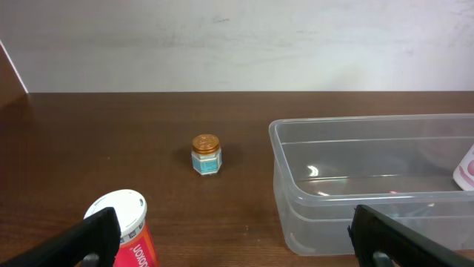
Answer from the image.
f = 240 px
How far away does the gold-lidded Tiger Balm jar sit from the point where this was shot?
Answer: From where the picture was taken, the gold-lidded Tiger Balm jar is about 13.4 in away.
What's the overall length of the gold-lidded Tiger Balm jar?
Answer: The longest side of the gold-lidded Tiger Balm jar is approximately 2.3 in.
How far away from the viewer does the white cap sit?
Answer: By my estimate, the white cap is 6.4 in from the camera.
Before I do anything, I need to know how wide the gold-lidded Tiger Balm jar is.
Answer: Measured across, the gold-lidded Tiger Balm jar comes to 1.6 in.
